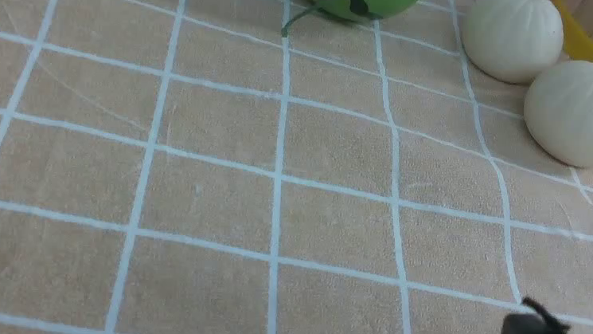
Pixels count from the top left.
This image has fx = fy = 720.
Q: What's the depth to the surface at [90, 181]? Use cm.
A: About 23.5 cm
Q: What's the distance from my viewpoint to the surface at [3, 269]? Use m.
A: About 0.205 m
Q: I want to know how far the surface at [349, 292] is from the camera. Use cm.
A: About 23.9 cm
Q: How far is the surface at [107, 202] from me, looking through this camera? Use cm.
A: About 23.2 cm
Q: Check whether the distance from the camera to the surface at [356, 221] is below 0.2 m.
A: No
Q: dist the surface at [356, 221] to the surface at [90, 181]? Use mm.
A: About 94 mm
